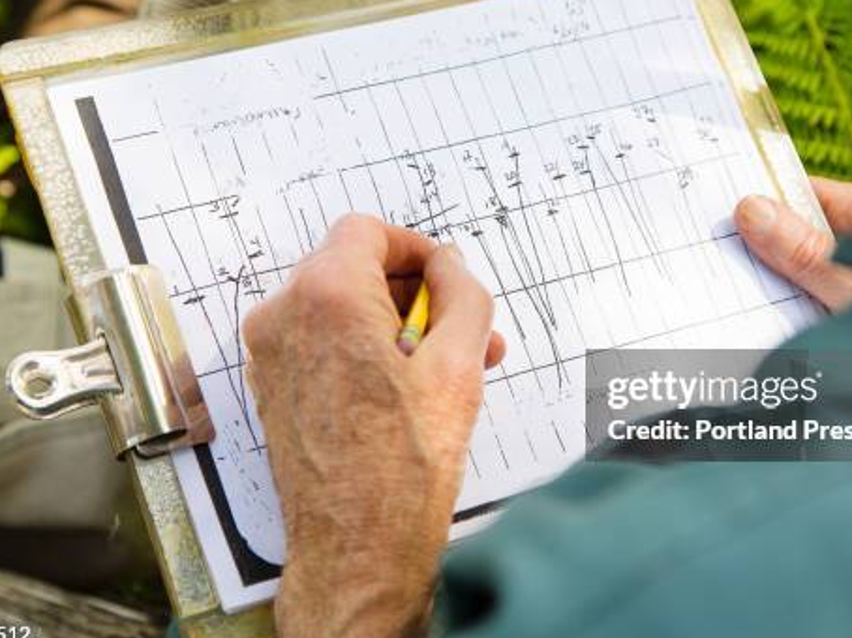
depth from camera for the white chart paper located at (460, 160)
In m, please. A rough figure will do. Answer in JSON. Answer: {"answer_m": 0.73}
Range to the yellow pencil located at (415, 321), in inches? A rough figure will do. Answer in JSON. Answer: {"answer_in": 26}
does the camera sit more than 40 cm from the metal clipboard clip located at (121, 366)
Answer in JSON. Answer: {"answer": true}
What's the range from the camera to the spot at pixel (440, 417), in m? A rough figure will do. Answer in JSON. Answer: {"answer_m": 0.66}
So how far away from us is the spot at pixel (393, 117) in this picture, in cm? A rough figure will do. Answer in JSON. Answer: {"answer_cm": 73}
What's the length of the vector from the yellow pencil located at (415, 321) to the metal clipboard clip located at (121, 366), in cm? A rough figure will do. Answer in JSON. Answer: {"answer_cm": 11}
